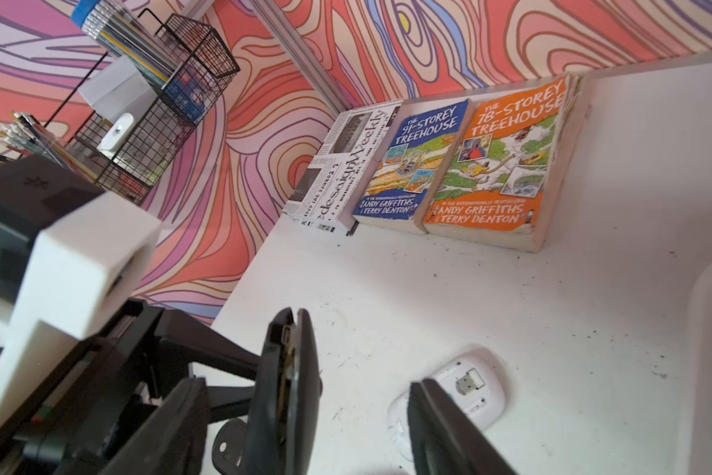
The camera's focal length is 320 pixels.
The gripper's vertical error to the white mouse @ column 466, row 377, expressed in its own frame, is 168 millimeters down.
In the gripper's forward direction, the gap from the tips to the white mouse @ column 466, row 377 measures 140 millimeters.
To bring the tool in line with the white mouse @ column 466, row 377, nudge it right.
